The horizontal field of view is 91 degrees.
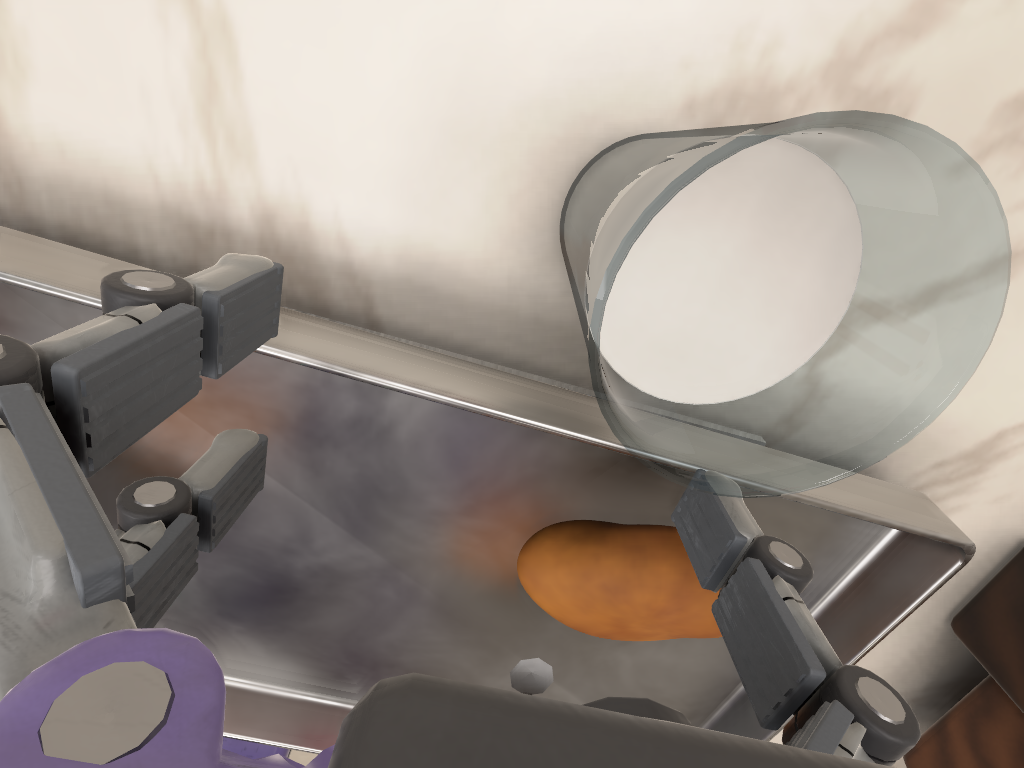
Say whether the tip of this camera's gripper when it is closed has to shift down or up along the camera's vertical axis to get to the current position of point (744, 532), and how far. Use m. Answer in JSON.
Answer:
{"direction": "down", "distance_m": 0.021}

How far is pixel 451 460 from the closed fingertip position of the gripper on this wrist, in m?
0.086

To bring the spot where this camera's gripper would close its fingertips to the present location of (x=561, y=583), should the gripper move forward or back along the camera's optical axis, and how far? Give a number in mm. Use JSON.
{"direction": "forward", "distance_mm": 41}

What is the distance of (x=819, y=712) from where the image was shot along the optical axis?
0.302 ft

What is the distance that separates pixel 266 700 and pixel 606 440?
300 mm

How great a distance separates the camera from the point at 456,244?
21.2 centimetres

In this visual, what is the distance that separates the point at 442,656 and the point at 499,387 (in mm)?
203

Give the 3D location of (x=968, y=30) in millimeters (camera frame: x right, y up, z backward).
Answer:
(160, 124, -176)

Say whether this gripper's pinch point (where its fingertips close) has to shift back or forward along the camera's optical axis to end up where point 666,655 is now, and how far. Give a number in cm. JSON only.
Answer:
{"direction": "forward", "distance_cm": 14.9}

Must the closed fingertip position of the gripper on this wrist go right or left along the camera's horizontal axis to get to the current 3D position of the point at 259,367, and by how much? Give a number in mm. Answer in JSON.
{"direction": "left", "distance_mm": 99}

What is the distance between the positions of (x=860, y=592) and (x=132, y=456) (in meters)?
0.364

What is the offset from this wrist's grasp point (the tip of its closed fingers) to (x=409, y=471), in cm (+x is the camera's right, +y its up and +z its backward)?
(-4.1, -2.4, -8.5)

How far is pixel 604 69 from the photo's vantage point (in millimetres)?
183

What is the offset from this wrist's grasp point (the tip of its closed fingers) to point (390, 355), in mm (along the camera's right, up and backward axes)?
(-39, 28, -40)

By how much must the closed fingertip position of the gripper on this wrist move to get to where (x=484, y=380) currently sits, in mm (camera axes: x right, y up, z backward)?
(-4, 19, -46)

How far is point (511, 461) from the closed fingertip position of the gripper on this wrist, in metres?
0.083

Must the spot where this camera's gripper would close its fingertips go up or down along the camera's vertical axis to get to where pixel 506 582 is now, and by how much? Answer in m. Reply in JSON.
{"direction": "down", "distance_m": 0.090}

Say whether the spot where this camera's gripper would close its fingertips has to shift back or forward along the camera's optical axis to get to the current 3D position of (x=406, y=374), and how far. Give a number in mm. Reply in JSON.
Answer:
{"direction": "forward", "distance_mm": 32}

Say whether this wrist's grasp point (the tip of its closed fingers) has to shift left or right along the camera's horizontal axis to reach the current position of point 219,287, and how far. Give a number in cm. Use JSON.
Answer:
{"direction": "left", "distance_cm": 5.4}

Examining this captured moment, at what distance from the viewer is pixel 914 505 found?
0.221 meters
